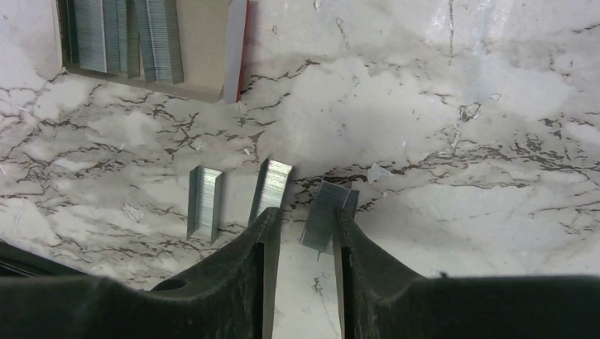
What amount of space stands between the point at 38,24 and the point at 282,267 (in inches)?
5.99

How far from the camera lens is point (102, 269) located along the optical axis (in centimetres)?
20.4

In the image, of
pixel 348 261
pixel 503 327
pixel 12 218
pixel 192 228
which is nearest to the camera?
pixel 503 327

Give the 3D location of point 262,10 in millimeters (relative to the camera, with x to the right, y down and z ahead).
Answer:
(-14, -60, 136)

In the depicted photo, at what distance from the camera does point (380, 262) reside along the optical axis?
0.087 m

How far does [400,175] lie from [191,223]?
0.101 m

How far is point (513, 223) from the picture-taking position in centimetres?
14.3

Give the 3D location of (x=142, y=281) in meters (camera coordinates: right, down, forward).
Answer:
(-0.086, 0.061, 0.201)

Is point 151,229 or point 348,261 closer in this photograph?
point 348,261

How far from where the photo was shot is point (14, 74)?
0.171 m

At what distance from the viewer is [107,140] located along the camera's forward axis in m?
0.173

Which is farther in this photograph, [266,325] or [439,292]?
[266,325]

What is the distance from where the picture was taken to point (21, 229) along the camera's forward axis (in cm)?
20.6

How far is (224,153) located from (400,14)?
92 mm

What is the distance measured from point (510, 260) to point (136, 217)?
0.583ft

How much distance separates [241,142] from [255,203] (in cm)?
2.9

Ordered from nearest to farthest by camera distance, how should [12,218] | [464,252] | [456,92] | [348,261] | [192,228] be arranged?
[348,261] → [456,92] → [464,252] → [192,228] → [12,218]

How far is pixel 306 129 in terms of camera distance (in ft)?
0.489

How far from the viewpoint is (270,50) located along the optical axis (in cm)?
14.1

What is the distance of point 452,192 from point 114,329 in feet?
0.444

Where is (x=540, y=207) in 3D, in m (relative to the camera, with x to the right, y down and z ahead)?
(0.097, 0.016, 0.139)

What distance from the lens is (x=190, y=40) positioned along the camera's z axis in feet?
0.473

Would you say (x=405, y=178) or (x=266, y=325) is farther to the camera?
(x=405, y=178)
